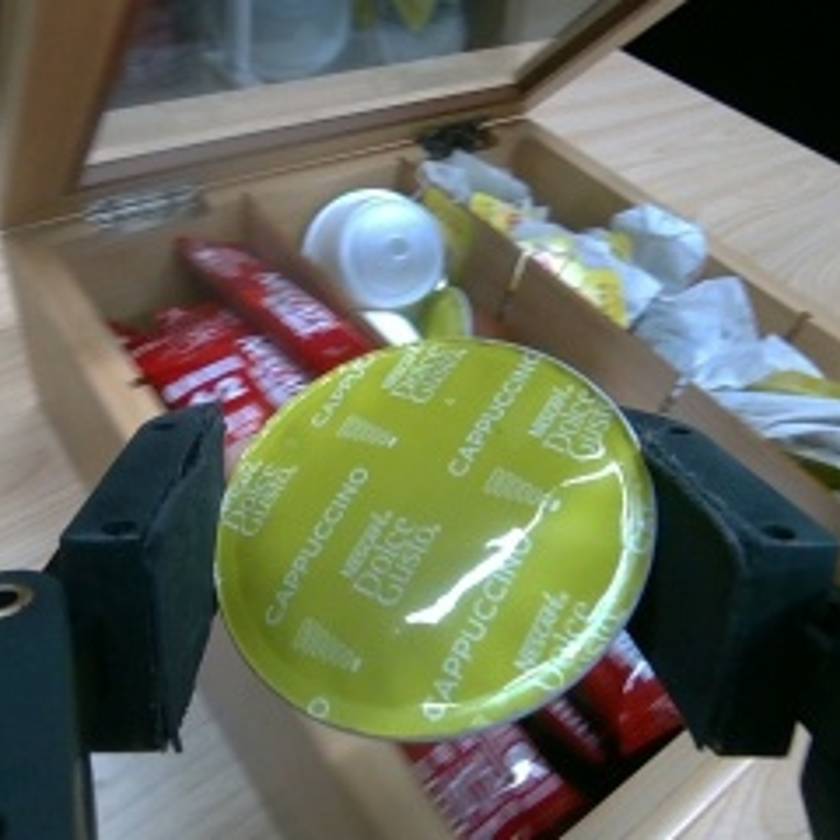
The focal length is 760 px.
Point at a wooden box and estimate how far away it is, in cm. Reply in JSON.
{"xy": [229, 148], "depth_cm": 24.4}
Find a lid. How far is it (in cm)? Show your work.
Location: (435, 526)
Edges: (218, 539), (652, 539)
Span in the image = 652 - 218 = 434 px
True span ≈ 4.6 cm
Distance = focal length * true span / span in the image = 760 * 4.6 / 434 = 8.1 cm
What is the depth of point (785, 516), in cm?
6.8
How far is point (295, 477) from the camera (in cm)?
8.8
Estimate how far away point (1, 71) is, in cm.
17.2
